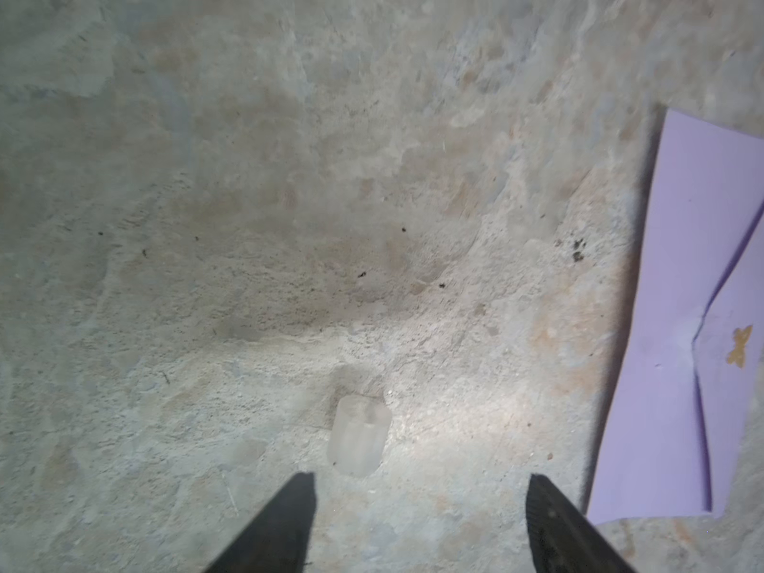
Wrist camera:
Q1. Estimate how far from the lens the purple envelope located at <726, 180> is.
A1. Maybe 18.0 cm.

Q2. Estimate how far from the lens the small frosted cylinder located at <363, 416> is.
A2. Maybe 16.3 cm.

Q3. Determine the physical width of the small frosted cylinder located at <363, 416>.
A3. My estimate is 2.8 cm.

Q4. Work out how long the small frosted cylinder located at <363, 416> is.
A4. That's around 3.9 cm.

